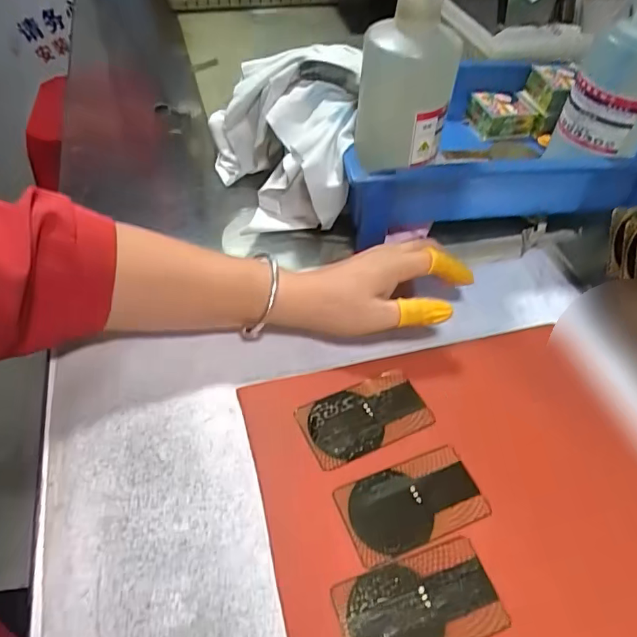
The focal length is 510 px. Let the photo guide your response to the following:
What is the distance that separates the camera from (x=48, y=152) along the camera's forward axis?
1.219 meters

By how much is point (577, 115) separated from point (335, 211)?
0.720 ft

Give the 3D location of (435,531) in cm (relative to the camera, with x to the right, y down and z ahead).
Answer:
(6.8, 12.4, 29.4)

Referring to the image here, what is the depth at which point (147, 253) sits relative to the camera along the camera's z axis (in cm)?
34.3

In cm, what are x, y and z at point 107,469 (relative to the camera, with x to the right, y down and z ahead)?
(-13.0, 9.4, 31.4)

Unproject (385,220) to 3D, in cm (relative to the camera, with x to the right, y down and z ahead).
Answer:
(5.7, -8.5, 43.8)

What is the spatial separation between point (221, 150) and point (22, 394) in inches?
26.38

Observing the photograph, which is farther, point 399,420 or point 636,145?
point 636,145

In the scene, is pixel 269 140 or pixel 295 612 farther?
pixel 269 140

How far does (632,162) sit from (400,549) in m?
0.383

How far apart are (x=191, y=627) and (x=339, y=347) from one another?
0.204 m

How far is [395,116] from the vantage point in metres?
0.409

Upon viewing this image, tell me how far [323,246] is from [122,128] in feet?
2.549

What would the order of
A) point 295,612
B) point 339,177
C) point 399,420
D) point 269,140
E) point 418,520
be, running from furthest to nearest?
point 269,140
point 339,177
point 399,420
point 418,520
point 295,612

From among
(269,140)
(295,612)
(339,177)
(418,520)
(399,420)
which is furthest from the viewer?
(269,140)

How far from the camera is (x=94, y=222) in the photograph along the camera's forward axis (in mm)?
338

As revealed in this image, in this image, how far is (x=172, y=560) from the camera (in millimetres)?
284

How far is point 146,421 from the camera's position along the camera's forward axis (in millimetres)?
337

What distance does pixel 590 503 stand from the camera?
0.314 metres

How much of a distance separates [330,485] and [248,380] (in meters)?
0.098

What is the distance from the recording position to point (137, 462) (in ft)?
1.044

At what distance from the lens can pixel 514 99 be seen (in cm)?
54.7

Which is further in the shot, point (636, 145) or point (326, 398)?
point (636, 145)
